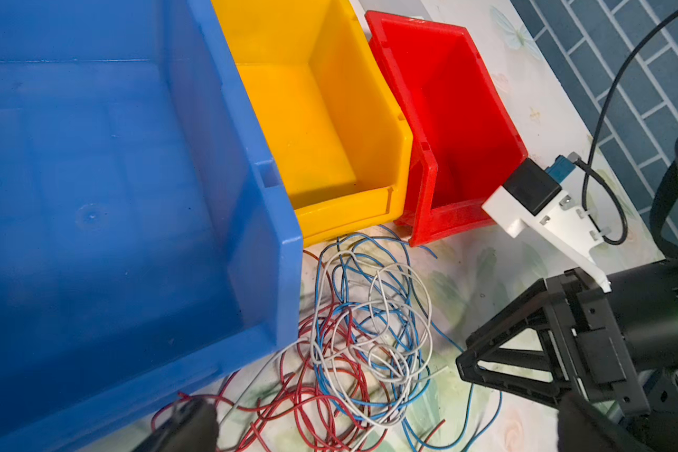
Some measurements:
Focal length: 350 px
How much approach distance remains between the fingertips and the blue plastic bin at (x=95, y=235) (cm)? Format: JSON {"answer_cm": 12}
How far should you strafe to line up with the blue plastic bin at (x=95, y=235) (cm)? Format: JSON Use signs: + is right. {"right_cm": -17}
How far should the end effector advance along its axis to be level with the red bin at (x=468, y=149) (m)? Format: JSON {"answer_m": 0.28}
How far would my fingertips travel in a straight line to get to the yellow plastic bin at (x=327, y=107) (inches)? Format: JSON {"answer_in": 11}
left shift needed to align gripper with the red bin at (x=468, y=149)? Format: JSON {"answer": false}
